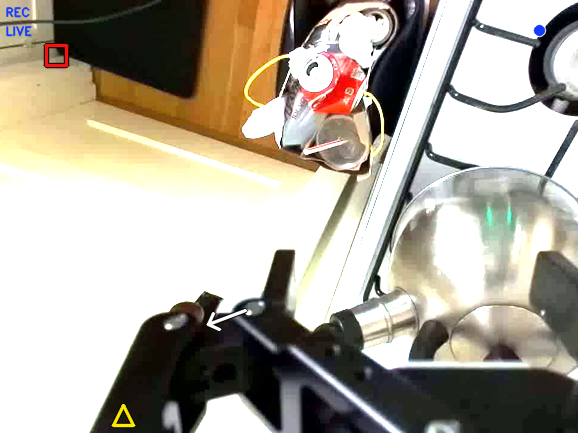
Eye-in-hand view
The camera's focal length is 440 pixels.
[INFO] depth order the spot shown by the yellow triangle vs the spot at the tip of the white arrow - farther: The spot at the tip of the white arrow
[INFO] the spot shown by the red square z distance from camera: 1.622 metres
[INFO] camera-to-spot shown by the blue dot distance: 0.337 metres
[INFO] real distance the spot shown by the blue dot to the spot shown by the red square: 1.684 metres
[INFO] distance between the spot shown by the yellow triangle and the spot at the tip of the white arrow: 0.037 metres
